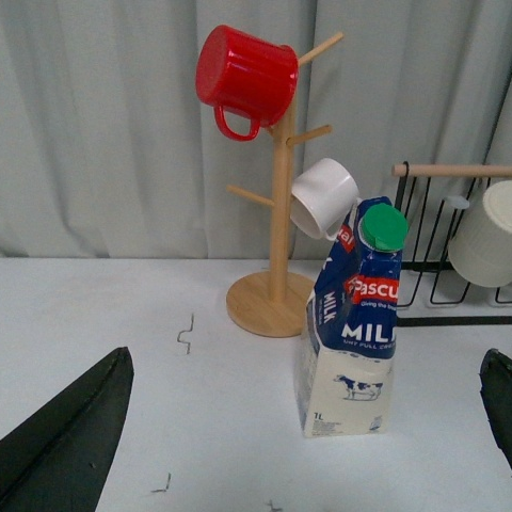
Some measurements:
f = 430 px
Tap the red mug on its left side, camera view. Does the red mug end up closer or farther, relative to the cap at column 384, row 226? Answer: closer
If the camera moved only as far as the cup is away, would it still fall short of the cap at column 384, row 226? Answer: no
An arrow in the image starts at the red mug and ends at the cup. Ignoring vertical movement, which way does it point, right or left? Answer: right
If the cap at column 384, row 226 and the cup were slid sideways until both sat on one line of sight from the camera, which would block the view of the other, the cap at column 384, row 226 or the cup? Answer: the cap
